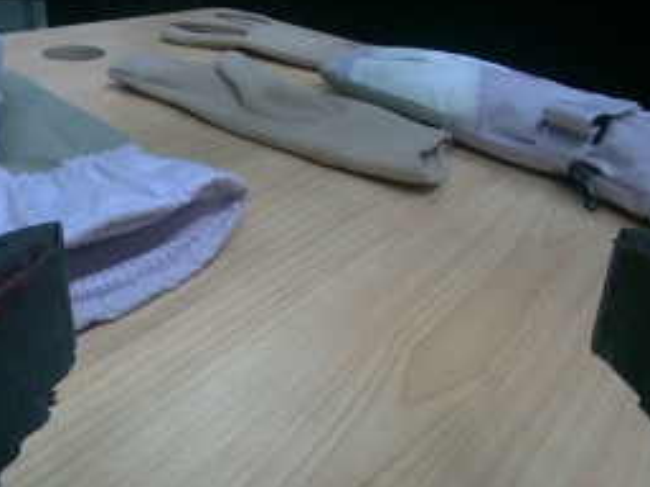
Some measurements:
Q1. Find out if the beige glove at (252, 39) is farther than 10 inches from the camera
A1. yes

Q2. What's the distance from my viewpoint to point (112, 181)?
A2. The distance between the lens and point (112, 181) is 8.0 inches.

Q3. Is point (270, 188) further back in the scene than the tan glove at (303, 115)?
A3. no

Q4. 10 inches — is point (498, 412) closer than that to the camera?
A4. yes

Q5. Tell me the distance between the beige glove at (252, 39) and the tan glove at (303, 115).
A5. The straight-line distance between the beige glove at (252, 39) and the tan glove at (303, 115) is 6.9 inches.

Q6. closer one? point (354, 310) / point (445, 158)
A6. Weighing point (354, 310) against point (445, 158) for camera distance, the nearer is point (354, 310).

